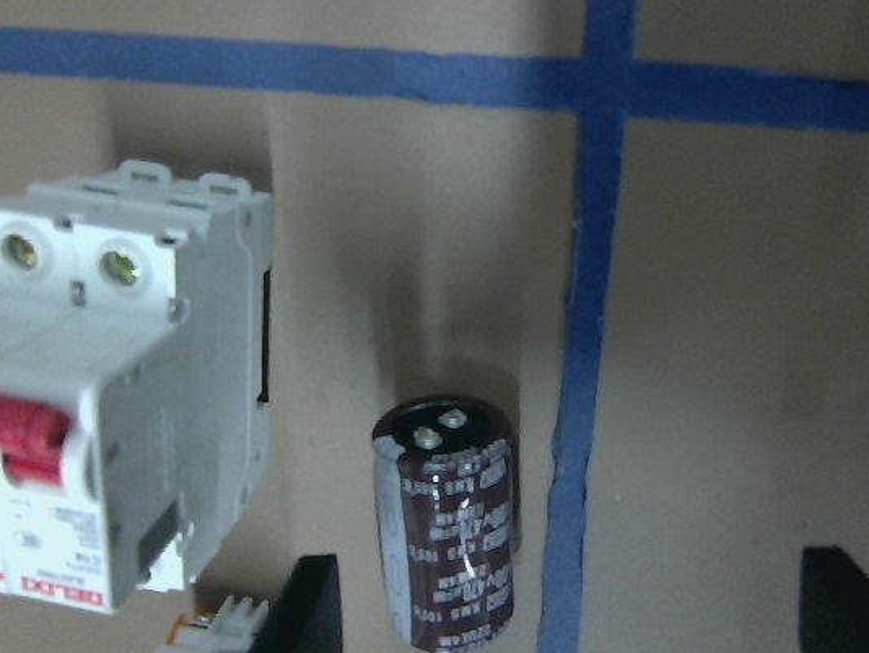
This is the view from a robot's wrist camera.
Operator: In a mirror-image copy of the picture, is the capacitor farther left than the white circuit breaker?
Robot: yes
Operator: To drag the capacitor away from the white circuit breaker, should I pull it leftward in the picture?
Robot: no
